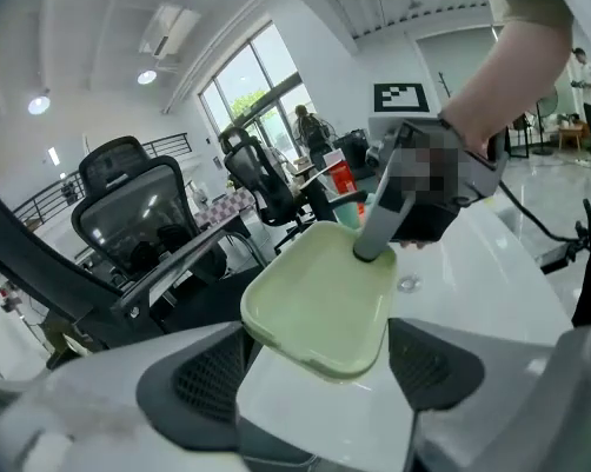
Q: What distance is the dish located at (321, 300) from the camera at?
A: 0.4 feet
